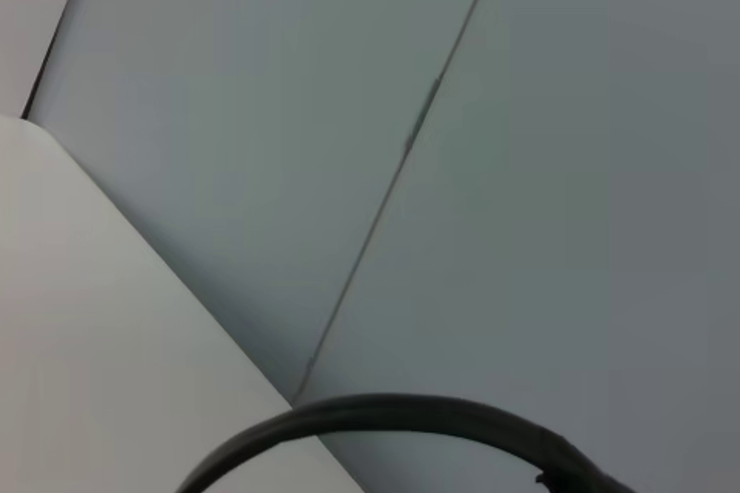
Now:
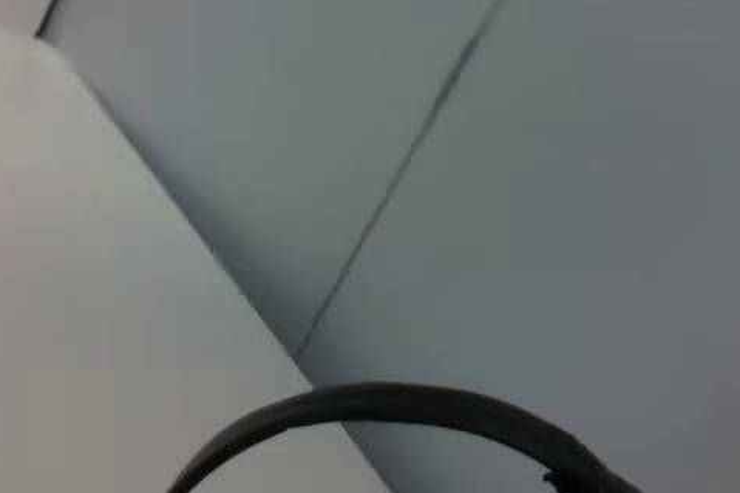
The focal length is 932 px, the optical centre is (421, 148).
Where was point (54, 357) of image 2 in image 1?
[54, 413]
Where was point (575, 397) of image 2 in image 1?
[562, 413]
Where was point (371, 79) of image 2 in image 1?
[346, 127]
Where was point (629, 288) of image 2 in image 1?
[603, 301]
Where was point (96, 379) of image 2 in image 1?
[95, 431]
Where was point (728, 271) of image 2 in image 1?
[693, 275]
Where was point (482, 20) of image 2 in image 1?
[446, 62]
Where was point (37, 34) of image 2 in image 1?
[23, 116]
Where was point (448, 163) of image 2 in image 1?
[424, 199]
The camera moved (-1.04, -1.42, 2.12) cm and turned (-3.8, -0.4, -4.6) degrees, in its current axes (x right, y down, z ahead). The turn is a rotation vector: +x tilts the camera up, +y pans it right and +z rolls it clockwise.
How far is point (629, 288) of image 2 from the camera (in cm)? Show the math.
Same point in image 1: (603, 301)
Lens distortion: small
Without the rotation = (603, 301) rotated by (3.8, 0.4, 4.6) degrees = (598, 253)
Parallax in y = 253 - 288 = -35 px
Pixels from centre = 253 - 148 = 105 px
Depth = (focal length * move down - pixels from centre * move ahead) / parallax = (932 * (-1.42) - 105 * 2.12) / (-35) = (-1323.44 - 222.6) / (-35) = -1546.04 / (-35) = 44.2 cm
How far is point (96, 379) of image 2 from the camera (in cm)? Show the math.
Same point in image 1: (95, 431)
Lens distortion: small
Without the rotation = (95, 431) rotated by (3.8, 0.4, 4.6) degrees = (89, 338)
Parallax in y = 338 - 379 = -41 px
Pixels from centre = 338 - 148 = 190 px
Depth = (focal length * move down - pixels from centre * move ahead) / parallax = (932 * (-1.42) - 190 * 2.12) / (-41) = (-1323.44 - 402.8) / (-41) = -1726.24 / (-41) = 42.1 cm
